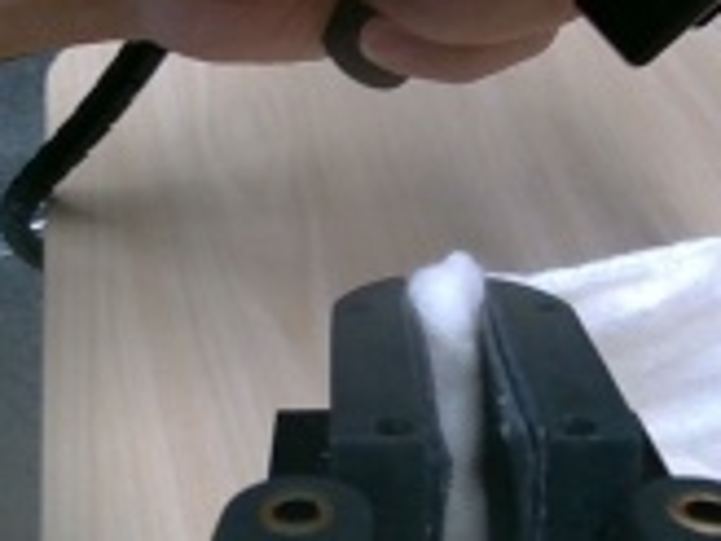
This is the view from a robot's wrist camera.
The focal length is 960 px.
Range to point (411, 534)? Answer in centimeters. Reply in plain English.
Point (411, 534) lies at roughly 7.7 centimeters from the camera.
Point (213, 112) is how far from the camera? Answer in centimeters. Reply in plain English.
From the viewpoint of this photo, point (213, 112) is 32.3 centimeters away.
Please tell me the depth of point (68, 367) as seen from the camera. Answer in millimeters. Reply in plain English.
The distance from the camera to point (68, 367) is 260 millimeters.
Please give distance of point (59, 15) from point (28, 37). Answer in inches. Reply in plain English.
Measured in 3D, the distance from point (59, 15) to point (28, 37) is 0.4 inches.
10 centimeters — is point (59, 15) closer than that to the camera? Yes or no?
no
